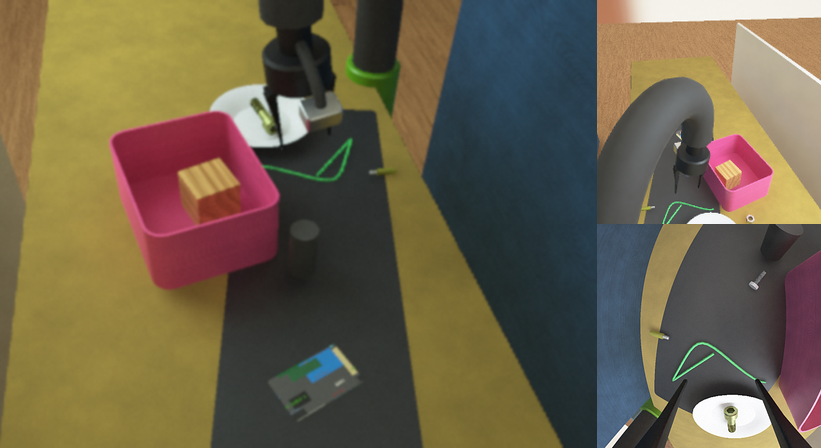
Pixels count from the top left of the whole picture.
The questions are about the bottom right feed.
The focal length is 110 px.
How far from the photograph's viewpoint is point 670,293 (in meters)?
0.15

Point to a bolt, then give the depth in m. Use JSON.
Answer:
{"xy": [754, 284], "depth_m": 0.111}

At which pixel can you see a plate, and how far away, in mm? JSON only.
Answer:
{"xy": [746, 420], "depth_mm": 169}

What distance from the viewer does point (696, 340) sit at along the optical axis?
15.7cm

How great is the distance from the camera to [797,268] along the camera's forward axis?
0.07 metres

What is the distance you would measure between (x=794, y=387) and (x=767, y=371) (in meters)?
0.05

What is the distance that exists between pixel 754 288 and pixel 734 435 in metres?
0.29

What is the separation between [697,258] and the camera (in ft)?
0.43

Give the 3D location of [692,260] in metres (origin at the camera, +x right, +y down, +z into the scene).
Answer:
(-0.027, -0.108, 0.132)

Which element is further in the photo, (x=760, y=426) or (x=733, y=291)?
(x=760, y=426)

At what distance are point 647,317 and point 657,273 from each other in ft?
0.25

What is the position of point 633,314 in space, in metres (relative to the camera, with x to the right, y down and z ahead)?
(-0.389, -0.106, 0.470)

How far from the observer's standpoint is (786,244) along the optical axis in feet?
0.20

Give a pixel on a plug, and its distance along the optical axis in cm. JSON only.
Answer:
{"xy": [659, 335], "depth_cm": 16.1}

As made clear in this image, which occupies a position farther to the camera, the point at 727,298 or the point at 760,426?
the point at 760,426

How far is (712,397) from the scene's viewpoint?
15.0 cm

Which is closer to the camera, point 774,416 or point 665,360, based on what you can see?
point 774,416

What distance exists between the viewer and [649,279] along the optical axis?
0.510 feet

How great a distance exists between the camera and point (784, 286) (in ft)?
0.36

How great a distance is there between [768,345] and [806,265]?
0.359ft

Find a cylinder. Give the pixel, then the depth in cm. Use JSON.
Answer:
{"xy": [780, 240], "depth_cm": 6.0}
